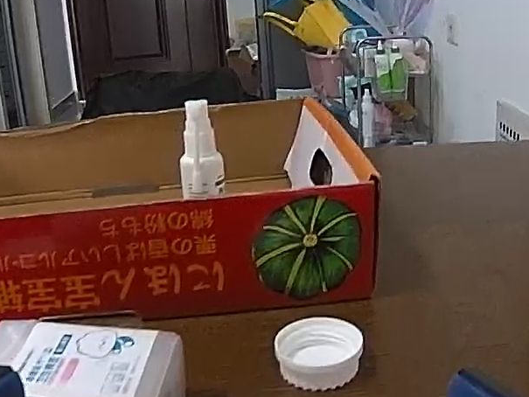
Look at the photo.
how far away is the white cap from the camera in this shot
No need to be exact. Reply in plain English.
Around 298 mm.

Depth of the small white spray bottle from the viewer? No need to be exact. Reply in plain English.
About 424 mm from the camera.

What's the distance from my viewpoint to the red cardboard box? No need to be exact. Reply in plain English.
341 mm from the camera.

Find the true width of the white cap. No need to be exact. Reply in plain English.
Around 41 mm across.

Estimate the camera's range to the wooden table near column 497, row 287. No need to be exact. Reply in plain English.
Its depth is about 363 mm.

